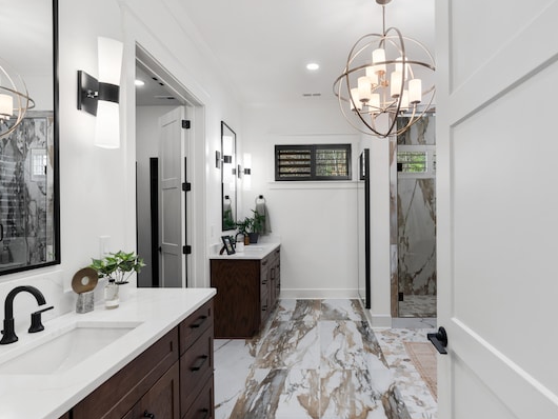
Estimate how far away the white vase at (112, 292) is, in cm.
153.1
